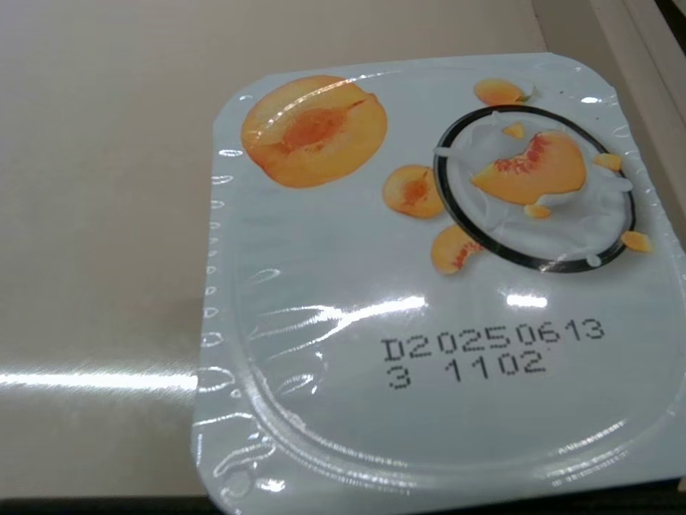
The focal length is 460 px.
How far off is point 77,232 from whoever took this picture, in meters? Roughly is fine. 0.13 meters.
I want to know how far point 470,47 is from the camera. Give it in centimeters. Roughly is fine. 20 centimeters.
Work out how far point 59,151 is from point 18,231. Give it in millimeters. 28 millimeters.
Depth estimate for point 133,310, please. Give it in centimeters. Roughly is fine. 12 centimeters.
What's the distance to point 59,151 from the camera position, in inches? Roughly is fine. 6 inches.
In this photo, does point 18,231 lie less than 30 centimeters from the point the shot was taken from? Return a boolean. True
